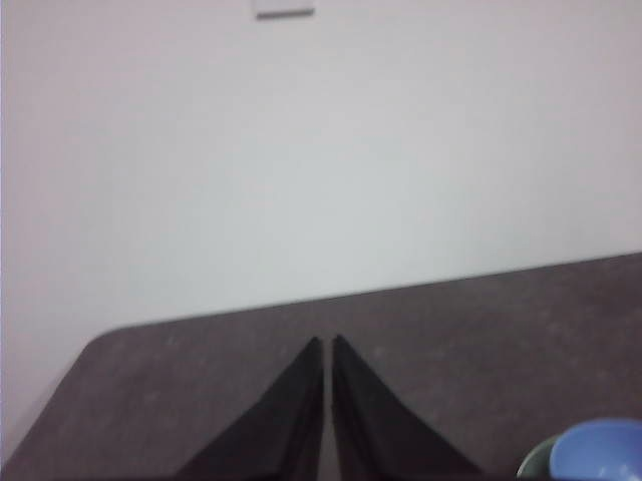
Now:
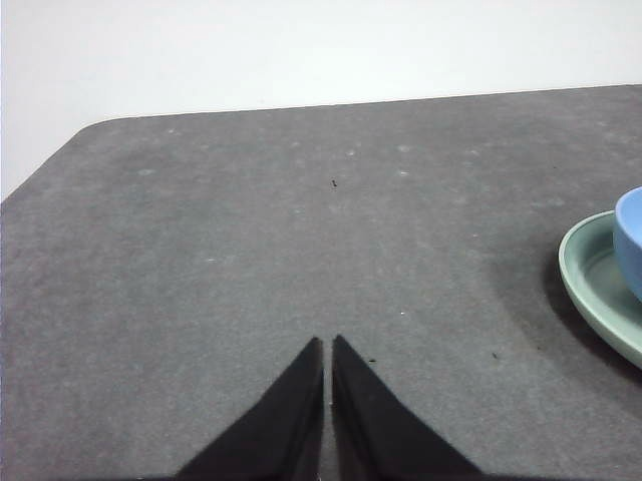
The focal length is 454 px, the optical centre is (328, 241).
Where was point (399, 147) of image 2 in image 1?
[375, 351]
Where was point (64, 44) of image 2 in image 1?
[78, 272]
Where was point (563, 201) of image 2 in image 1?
[518, 414]
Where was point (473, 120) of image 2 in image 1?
[437, 314]
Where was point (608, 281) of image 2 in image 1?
out of view
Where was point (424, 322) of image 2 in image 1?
out of view
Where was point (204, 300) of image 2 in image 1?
out of view
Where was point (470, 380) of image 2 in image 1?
out of view
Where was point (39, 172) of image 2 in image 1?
[52, 403]
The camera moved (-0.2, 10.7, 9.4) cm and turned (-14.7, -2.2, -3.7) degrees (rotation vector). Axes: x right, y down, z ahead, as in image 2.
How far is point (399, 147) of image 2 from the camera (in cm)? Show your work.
Same point in image 1: (375, 351)
Lens distortion: small
With the camera's turn undone = (375, 351) rotated by (14.7, 2.2, 3.7) degrees = (388, 236)
Parallax in y = 236 − 147 = 89 px
Pixels from centre = 236 − 241 = -5 px
Depth = (focal length × move down − pixels from centre × move ahead) / parallax = (454 × 10.7 − (-5) × 9.4) / 89 = (4857.8 − (-47)) / 89 = 4904.8 / 89 = 55.1 cm
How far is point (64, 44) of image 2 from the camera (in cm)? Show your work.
Same point in image 1: (78, 272)
Lens distortion: small
With the camera's turn undone = (78, 272) rotated by (14.7, 2.2, 3.7) degrees = (98, 139)
Parallax in y = 139 − 44 = 95 px
Pixels from centre = 139 − 241 = -102 px
Depth = (focal length × move down − pixels from centre × move ahead) / parallax = (454 × 10.7 − (-102) × 9.4) / 95 = (4857.8 − (-958.8)) / 95 = 5816.6 / 95 = 61.2 cm
